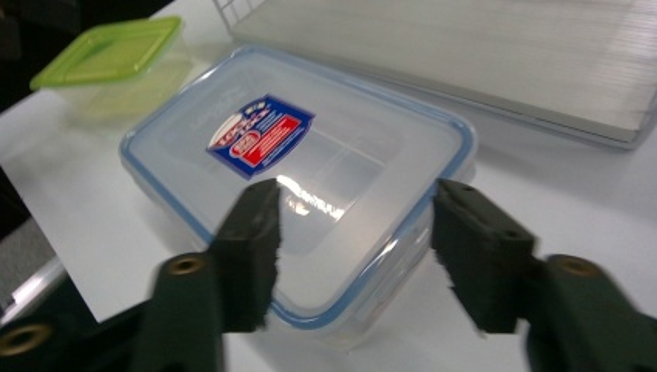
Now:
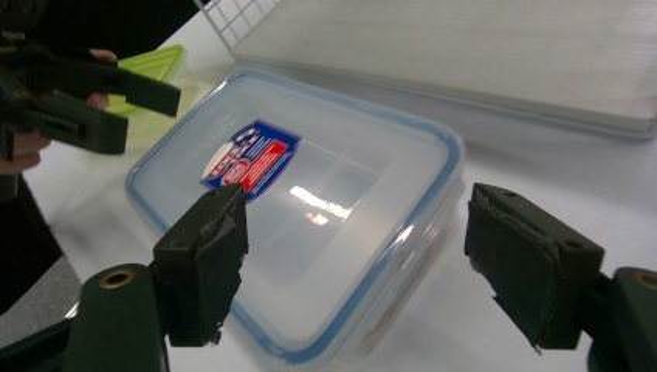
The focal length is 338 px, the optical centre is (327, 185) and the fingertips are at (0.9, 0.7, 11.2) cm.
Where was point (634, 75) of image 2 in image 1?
[622, 90]
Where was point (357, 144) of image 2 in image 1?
[370, 128]
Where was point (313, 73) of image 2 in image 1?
[316, 60]
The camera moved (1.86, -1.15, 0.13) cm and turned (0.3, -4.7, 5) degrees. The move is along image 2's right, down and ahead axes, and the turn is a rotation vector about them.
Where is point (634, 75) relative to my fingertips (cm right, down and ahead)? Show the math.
Same point in image 1: (622, 90)
Lens distortion: small
Without the rotation = (622, 90) rotated by (-0.3, 4.7, -5) degrees = (664, 56)
Disparity in x = 664 - 634 = 30 px
Pixels from centre = 664 - 327 = 337 px
Depth = (focal length * move right - pixels from centre * move ahead) / disparity = (338 * 1.86 - 337 * 0.13) / 30 = (628.68 - 43.81) / 30 = 584.87 / 30 = 19.5 cm
Right of the camera = (x - centre x) * depth / focal length = (634 - 327) * 19.5 / 338 = 17.7 cm
Down from the camera = (y - centre y) * depth / focal length = (75 - 185) * 19.5 / 338 = -6.3 cm
From the fingertips = (right, down, depth) - fingertips = (17.7, -6.3, 19.5) - (0.9, 0.7, 11.2) = (16.8, -7.0, 8.3) cm
Between the fingers? no
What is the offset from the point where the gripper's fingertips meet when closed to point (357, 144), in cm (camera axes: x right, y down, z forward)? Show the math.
Same point in image 1: (370, 128)
Lens distortion: small
Without the rotation = (370, 128) rotated by (-0.3, 4.7, -5) degrees = (393, 124)
Disparity in x = 393 - 357 = 36 px
Pixels from centre = 393 - 327 = 66 px
Depth = (focal length * move right - pixels from centre * move ahead) / disparity = (338 * 1.86 - 66 * 0.13) / 36 = (628.68 - 8.58) / 36 = 620.1 / 36 = 17.2 cm
Right of the camera = (x - centre x) * depth / focal length = (357 - 327) * 17.2 / 338 = 1.5 cm
Down from the camera = (y - centre y) * depth / focal length = (144 - 185) * 17.2 / 338 = -2.1 cm
From the fingertips = (right, down, depth) - fingertips = (1.5, -2.1, 17.2) - (0.9, 0.7, 11.2) = (0.6, -2.8, 6.0) cm
Between the fingers? no
